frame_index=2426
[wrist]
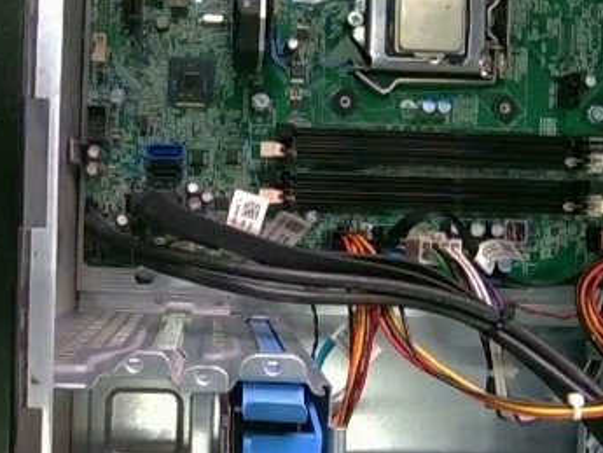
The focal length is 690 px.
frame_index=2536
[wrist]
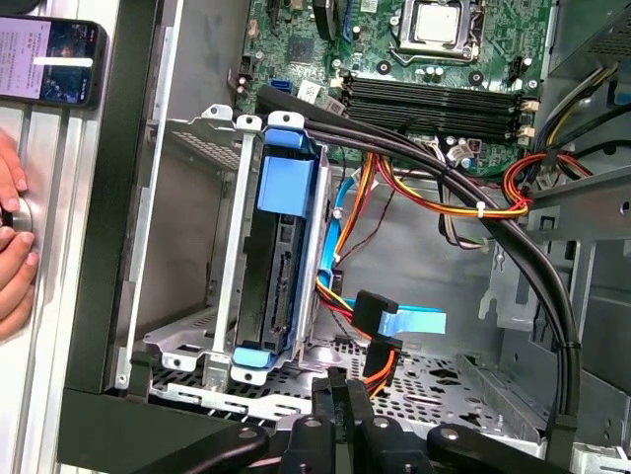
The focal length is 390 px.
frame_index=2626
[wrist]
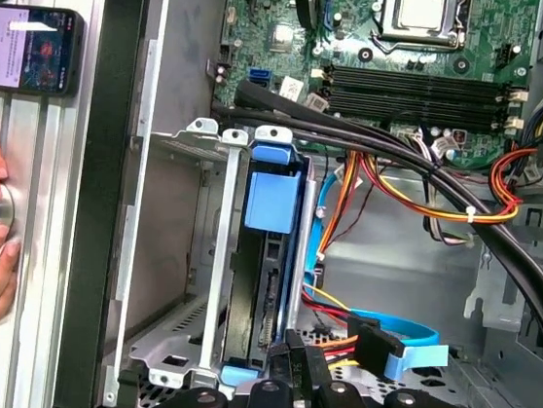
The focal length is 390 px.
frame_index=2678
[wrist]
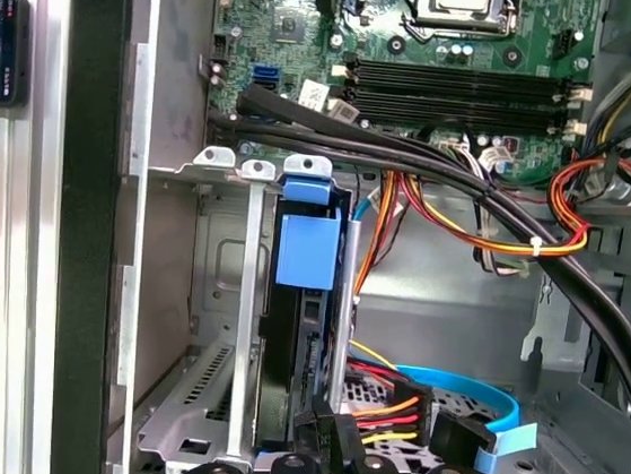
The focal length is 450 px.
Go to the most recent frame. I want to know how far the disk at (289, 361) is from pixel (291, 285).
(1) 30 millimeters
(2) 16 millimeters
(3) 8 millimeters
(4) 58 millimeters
(1) 30 millimeters
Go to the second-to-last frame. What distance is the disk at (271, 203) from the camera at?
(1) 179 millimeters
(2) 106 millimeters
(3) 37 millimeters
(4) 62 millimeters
(1) 179 millimeters
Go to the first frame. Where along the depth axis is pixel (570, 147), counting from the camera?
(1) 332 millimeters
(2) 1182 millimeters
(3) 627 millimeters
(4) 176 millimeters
(1) 332 millimeters
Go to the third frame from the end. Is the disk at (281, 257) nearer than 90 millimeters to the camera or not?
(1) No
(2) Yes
(1) No
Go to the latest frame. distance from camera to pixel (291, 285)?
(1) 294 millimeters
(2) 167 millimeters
(2) 167 millimeters
